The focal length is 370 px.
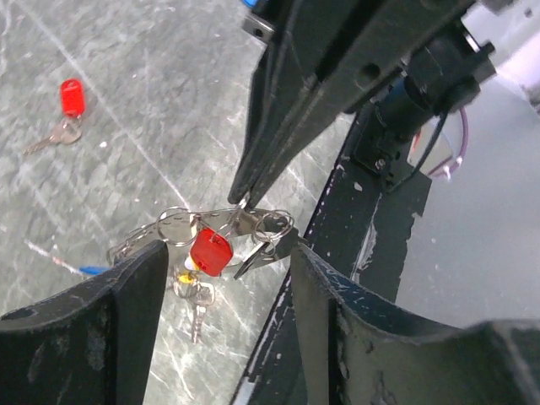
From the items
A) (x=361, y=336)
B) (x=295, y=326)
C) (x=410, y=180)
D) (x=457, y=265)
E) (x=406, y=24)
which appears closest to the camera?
(x=361, y=336)

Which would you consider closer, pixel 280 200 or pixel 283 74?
pixel 283 74

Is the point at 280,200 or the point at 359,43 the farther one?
the point at 280,200

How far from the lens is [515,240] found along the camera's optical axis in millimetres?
506

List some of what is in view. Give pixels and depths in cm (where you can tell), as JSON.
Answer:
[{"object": "red-headed key", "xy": [211, 251], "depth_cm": 18.9}, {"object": "keyring", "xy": [176, 226]}]

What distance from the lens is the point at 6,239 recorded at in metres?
0.28

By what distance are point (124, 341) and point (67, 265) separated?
24.7 centimetres

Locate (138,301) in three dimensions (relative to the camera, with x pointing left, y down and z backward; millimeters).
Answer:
(37, 28, -101)

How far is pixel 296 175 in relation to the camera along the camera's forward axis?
1.386 ft

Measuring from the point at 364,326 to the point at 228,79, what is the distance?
16.65 inches

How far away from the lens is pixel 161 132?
38.2 centimetres

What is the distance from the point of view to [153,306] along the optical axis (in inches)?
4.68

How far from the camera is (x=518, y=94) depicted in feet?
2.21

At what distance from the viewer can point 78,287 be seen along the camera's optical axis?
0.09 metres

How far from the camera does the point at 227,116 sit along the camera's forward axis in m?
0.42

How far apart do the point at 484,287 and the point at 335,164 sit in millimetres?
230

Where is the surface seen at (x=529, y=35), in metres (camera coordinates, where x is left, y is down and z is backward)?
(-0.248, -0.160, -0.366)

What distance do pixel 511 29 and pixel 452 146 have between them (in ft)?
0.65
